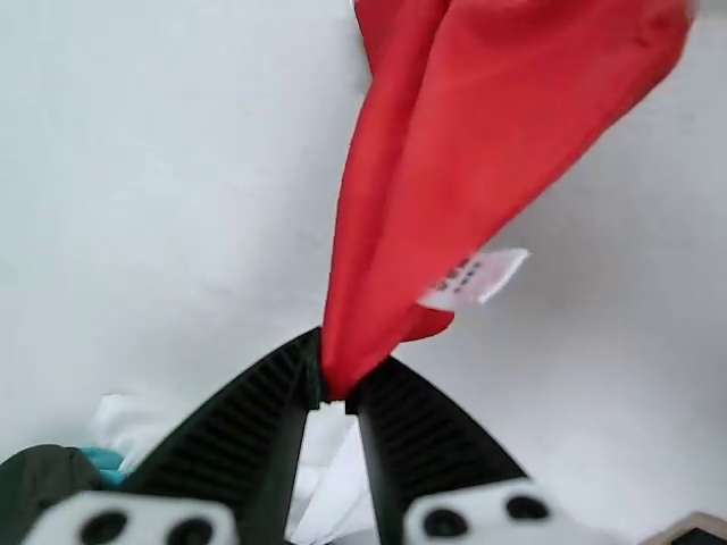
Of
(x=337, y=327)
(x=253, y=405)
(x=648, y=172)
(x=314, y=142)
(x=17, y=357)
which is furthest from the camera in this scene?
(x=17, y=357)

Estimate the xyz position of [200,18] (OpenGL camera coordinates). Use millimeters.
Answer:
(-93, 146, -295)

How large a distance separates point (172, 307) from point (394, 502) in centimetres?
25.3

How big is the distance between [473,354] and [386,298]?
0.140 metres

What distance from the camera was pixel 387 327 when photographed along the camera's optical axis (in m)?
0.123

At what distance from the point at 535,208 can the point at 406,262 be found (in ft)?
0.450

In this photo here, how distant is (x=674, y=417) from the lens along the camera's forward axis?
22.4cm

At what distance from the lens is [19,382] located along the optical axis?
13.62 inches

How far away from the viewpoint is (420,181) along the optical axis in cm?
12.7

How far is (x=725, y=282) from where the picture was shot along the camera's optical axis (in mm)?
217

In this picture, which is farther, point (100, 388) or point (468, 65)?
point (100, 388)

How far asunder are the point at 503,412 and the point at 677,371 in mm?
77

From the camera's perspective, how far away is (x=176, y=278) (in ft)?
0.998

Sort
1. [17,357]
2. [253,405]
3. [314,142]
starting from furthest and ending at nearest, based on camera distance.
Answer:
[17,357], [314,142], [253,405]

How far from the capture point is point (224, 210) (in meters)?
0.293

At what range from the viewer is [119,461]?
293 mm

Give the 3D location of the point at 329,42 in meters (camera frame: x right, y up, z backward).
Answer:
(-0.017, 0.122, -0.271)

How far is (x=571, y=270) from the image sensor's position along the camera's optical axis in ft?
0.774

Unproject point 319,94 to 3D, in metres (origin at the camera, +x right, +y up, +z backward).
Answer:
(-0.023, 0.095, -0.273)

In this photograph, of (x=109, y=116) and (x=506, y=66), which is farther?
(x=109, y=116)

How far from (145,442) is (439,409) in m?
0.260

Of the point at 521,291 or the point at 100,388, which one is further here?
the point at 100,388
